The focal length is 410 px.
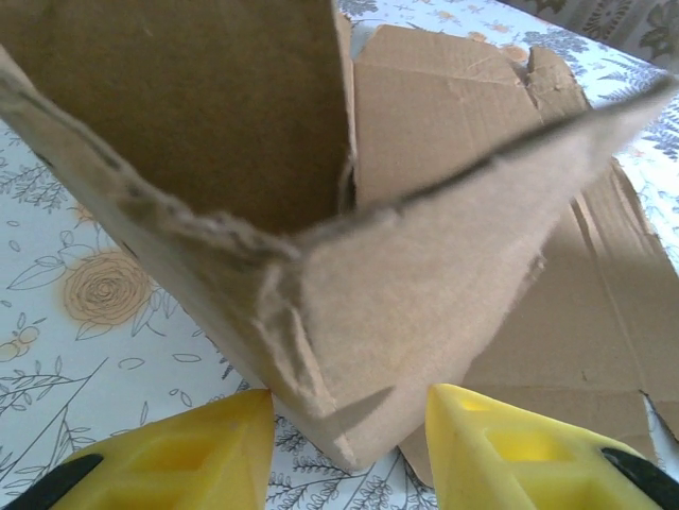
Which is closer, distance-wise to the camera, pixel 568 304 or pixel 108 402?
pixel 108 402

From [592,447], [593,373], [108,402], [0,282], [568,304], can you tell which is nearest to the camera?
[592,447]

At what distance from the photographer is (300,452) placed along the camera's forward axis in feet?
0.60

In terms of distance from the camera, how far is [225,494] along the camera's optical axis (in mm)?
61

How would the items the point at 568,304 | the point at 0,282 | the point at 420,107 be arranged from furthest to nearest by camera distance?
the point at 420,107 > the point at 568,304 > the point at 0,282

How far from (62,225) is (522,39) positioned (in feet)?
1.43

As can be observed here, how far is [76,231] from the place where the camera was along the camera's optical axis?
0.23 m

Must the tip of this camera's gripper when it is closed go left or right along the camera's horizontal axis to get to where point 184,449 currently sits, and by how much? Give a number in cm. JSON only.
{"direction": "left", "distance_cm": 3.0}

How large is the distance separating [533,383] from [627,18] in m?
0.46

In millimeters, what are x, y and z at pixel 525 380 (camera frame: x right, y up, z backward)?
(96, -66, -216)

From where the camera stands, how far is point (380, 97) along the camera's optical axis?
321mm

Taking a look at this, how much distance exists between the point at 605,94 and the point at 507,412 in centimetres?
41.8

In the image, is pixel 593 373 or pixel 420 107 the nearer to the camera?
pixel 593 373

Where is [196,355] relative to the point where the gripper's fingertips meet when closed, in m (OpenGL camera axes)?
(-0.072, -0.014, -0.105)

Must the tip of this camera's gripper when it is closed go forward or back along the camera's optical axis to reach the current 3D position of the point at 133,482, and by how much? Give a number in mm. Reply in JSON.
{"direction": "back", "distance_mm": 35}

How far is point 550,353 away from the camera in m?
0.23

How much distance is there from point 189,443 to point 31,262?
19.5 cm

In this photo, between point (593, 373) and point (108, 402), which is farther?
point (593, 373)

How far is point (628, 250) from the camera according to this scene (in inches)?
11.03

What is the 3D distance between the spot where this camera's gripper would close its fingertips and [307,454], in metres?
0.11

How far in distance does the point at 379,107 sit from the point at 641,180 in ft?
0.71

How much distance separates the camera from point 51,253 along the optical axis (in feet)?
0.70

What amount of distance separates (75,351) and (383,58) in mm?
310

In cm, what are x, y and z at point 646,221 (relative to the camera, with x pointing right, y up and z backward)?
(22.1, 2.5, -29.8)

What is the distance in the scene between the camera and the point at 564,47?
42.1 cm

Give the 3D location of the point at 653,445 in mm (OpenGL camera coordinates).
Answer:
(158, -97, -209)

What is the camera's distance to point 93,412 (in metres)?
0.18
